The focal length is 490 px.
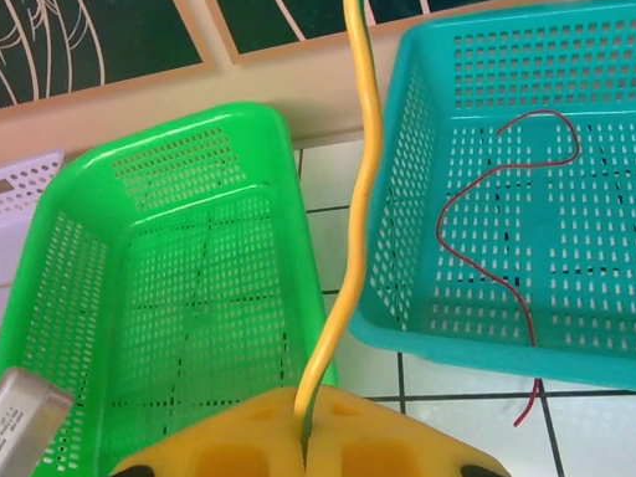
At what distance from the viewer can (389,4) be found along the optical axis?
1.569 ft

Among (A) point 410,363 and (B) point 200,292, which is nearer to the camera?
(A) point 410,363

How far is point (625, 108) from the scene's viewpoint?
48.6 cm

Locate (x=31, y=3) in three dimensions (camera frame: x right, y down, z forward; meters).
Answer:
(-0.296, -0.244, 0.487)

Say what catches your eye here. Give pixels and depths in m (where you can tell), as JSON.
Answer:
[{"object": "reddish cable", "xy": [488, 275]}, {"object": "green basket", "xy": [270, 216], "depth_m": 0.522}, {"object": "yellow cable", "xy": [359, 179]}]

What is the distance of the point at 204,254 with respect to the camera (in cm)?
51.4

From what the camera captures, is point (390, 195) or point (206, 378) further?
point (206, 378)

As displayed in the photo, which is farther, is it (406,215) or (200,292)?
(200,292)

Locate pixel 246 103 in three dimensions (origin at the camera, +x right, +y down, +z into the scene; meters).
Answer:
(-0.073, -0.137, 0.494)

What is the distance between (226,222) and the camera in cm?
53.4

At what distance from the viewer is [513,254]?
16.86 inches

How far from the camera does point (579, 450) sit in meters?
0.334

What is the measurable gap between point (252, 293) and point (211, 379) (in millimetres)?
88

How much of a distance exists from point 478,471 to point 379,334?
0.242m

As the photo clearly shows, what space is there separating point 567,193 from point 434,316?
0.171 metres

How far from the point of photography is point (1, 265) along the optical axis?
58.3cm

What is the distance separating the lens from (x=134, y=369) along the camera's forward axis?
449 millimetres

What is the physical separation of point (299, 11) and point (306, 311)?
31.5 centimetres
